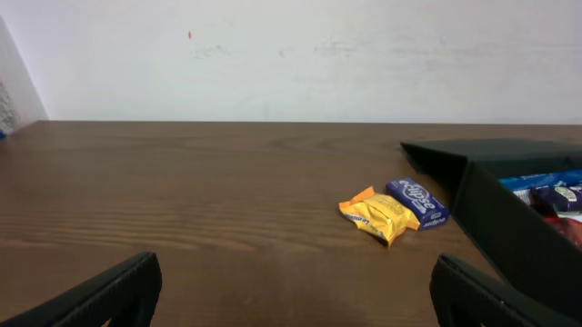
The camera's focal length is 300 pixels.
Question: How far forward of the tool tip is the blue wrapper at (406, 191), along the tool axis?
Answer: 247 mm

Question: left or right to line up w/ the blue wrapper at (406, 191)?
Answer: Right

Question: What is the remaining forward travel for the fingers to reach the yellow packet?
Answer: 203 mm

Question: how far left or right do the fingers have to go to be in line with the yellow packet
Answer: Right 94 mm

